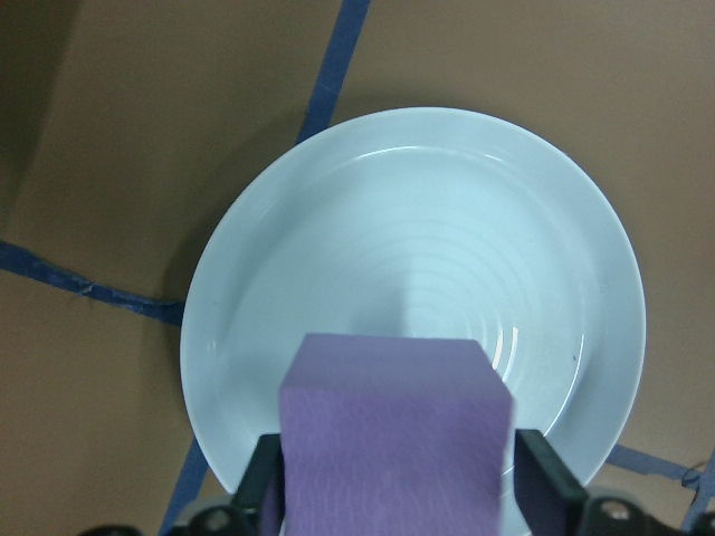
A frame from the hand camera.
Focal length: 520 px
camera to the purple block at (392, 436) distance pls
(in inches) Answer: Roughly 5.3 in
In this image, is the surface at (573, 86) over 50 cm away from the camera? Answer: No
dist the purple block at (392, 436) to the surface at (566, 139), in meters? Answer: Roughly 0.155 m
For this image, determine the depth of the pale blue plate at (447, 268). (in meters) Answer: Roughly 0.216 m
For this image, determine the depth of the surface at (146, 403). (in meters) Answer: Roughly 0.209 m
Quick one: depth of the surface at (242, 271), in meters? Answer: Roughly 0.201 m
